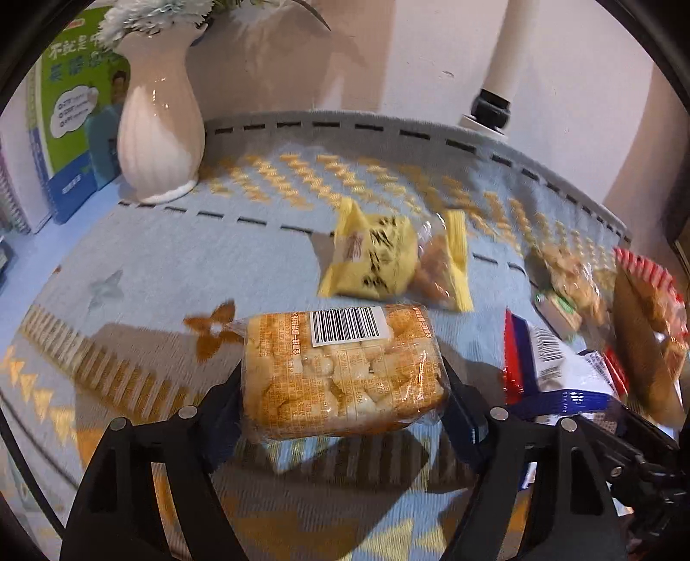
**Identify the one closer to the camera: pixel (201, 394) or pixel (408, 146).**
Pixel (201, 394)

**Of the two, pixel (389, 231) and pixel (251, 111), which one is farther back?**
Pixel (251, 111)

**What's the depth of pixel (205, 230) in this frame? [millimeters]**
189 millimetres

**Estimate depth: pixel (127, 278). [millimeters]**
143 millimetres

**does the camera sit more than 150 millimetres from pixel (308, 451)**
No

